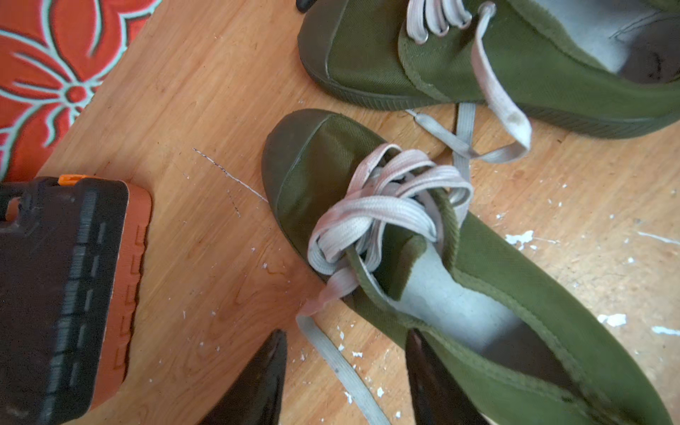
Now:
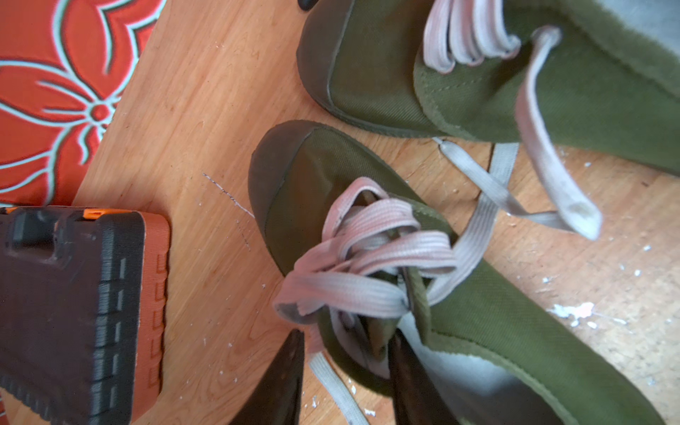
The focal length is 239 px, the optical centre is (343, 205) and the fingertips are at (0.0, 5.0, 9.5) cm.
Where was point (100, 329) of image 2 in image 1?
[69, 294]
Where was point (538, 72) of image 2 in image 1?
[483, 33]
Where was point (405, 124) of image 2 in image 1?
[390, 87]
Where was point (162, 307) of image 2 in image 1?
[136, 283]
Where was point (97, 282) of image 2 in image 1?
[72, 244]
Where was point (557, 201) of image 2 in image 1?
[501, 114]
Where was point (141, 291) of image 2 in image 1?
[117, 260]
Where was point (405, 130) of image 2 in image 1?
[389, 96]
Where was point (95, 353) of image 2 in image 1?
[60, 322]
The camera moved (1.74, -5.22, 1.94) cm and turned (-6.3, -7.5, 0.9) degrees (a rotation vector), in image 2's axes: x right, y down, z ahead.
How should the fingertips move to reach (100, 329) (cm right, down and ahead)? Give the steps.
In image 1: (69, 294)
Lens distortion: small
With the camera's turn undone = (69, 294) rotated by (6.3, 7.5, -0.9) degrees = (140, 260)
Disparity in y = 260 - 329 = -69 px
Pixels from centre = 260 - 205 = 55 px
Depth = (focal length · move down - pixels from centre · move ahead) / disparity = (239 · (-5.22) - 55 · 1.94) / (-69) = (-1247.58 - 106.7) / (-69) = -1354.28 / (-69) = 19.6 cm
Right of the camera ≈ -20.1 cm
Down from the camera ≈ 9.6 cm
Offset = (right, down, depth) - fingertips = (-20.1, 9.6, 19.6) - (0.0, 5.0, 9.5) = (-20.1, 4.6, 10.1) cm
Between the fingers? no
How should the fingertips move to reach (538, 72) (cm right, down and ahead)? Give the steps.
In image 1: (483, 33)
Lens distortion: small
With the camera's turn undone = (483, 33) rotated by (6.3, 7.5, -0.9) degrees = (543, -34)
Disparity in y = -34 - 72 = -106 px
Pixels from centre = -34 - 205 = -239 px
Depth = (focal length · move down - pixels from centre · move ahead) / disparity = (239 · (-5.22) - (-239) · 1.94) / (-106) = (-1247.58 - (-463.66)) / (-106) = -783.92 / (-106) = 7.4 cm
Right of the camera ≈ 6.1 cm
Down from the camera ≈ -3.9 cm
Offset = (right, down, depth) - fingertips = (6.1, -3.9, 7.4) - (0.0, 5.0, 9.5) = (6.1, -8.9, -2.1) cm
Between the fingers? no
